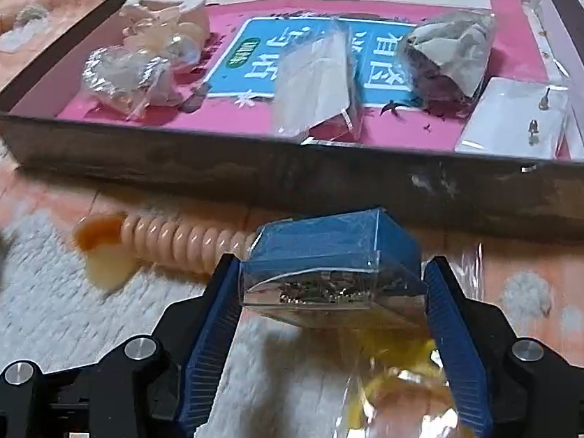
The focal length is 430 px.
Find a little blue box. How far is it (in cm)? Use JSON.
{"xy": [331, 260], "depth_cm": 10.0}
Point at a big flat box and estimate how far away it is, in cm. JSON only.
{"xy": [324, 184], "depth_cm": 14.5}
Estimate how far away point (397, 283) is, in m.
0.098
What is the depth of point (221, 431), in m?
0.112
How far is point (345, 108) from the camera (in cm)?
16.8
